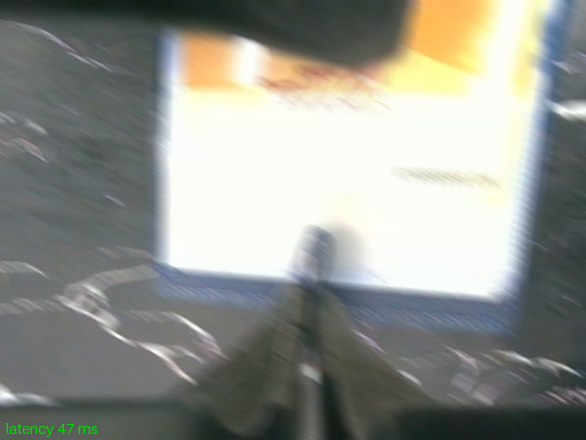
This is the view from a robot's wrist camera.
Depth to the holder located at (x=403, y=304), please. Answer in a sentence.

That's 16.3cm.

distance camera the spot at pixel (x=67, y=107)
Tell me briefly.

Roughly 16.6cm from the viewpoint.

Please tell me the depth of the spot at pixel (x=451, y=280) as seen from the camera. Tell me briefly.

Roughly 15.6cm from the viewpoint.

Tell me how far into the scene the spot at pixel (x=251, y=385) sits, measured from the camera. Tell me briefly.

8.4cm.

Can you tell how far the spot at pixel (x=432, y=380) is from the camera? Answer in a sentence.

I'd say 18.4cm.

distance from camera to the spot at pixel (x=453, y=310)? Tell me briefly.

Close to 16.2cm.

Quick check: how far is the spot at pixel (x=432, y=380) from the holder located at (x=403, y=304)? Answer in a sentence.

The distance is about 3.8cm.

